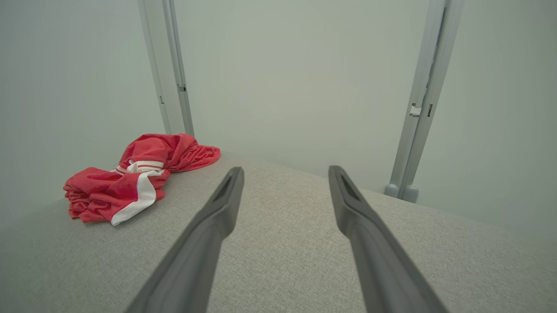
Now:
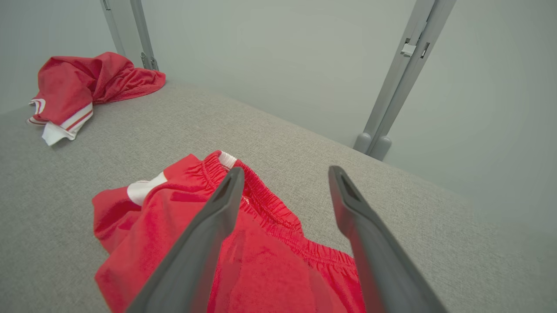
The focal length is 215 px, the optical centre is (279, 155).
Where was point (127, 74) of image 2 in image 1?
[196, 149]
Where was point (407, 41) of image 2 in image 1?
[413, 104]
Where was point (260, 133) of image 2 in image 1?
[309, 187]
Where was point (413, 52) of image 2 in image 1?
[420, 112]
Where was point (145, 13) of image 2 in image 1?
[190, 103]
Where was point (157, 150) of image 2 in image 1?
hidden
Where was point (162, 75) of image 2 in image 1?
[217, 150]
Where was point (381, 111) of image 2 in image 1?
[403, 163]
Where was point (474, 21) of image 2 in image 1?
[465, 84]
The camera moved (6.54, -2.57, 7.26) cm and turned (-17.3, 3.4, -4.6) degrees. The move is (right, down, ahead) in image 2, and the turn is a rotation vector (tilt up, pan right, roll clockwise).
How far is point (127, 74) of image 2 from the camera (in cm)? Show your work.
In image 1: (196, 149)
Lens distortion: small
Corrected for the turn = (196, 149) rotated by (17.3, -3.4, 4.6) degrees = (179, 72)
Shift in x = 179 - 127 = 52 px
Pixels from centre = 179 - 279 = -100 px
Depth = (focal length × move right - pixels from centre × move ahead) / shift = (215 × 6.54 - (-100) × 7.26) / 52 = (1406.1 - (-726)) / 52 = 2132.1 / 52 = 41.0 cm
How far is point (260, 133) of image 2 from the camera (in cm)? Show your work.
In image 1: (309, 187)
Lens distortion: small
Corrected for the turn = (309, 187) rotated by (17.3, -3.4, 4.6) degrees = (296, 123)
Shift in x = 296 - 260 = 36 px
Pixels from centre = 296 - 279 = 17 px
Depth = (focal length × move right - pixels from centre × move ahead) / shift = (215 × 6.54 - 17 × 7.26) / 36 = (1406.1 - 123.42) / 36 = 1282.68 / 36 = 35.6 cm
